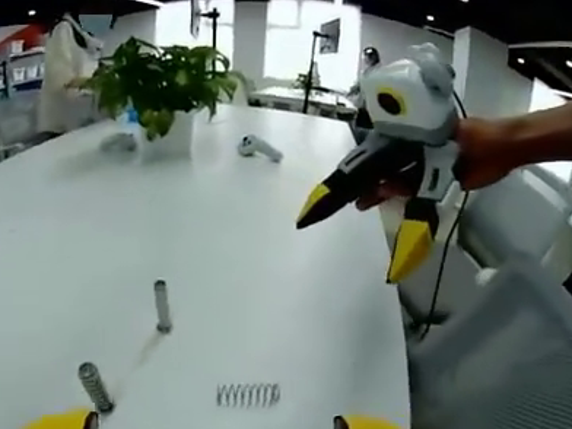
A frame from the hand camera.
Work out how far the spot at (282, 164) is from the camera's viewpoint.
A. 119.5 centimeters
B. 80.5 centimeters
B. 80.5 centimeters
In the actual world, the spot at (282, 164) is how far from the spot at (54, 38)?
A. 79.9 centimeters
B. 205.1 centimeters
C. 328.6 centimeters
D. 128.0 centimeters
D. 128.0 centimeters
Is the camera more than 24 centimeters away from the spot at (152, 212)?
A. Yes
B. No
A. Yes
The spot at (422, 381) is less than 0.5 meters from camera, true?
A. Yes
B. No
A. Yes
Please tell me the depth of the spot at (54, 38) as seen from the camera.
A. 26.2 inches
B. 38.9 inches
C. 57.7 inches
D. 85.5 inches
B. 38.9 inches
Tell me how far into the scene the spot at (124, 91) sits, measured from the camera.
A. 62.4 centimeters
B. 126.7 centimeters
A. 62.4 centimeters
